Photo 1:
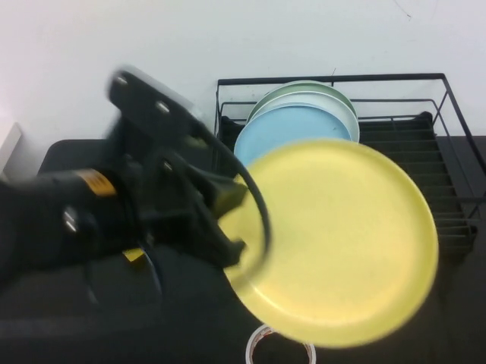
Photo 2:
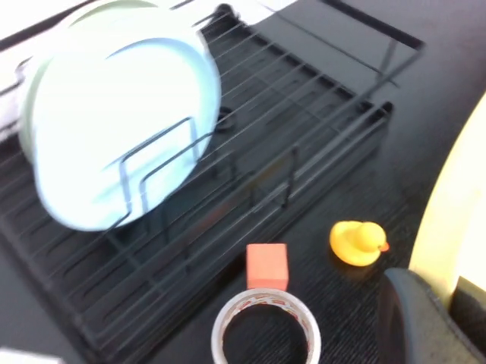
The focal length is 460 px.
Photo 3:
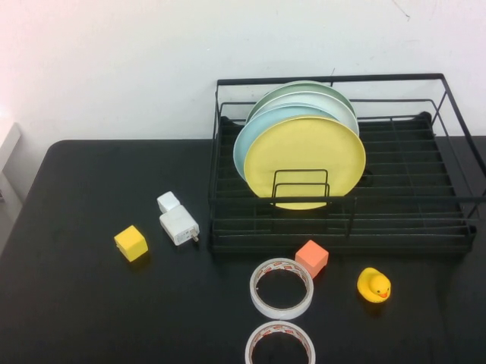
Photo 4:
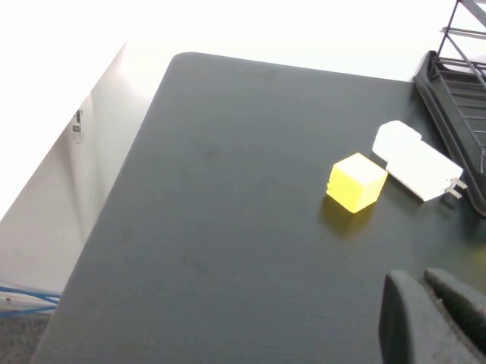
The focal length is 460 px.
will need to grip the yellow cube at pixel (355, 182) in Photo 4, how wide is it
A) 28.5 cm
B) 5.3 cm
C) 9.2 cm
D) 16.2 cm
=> B)
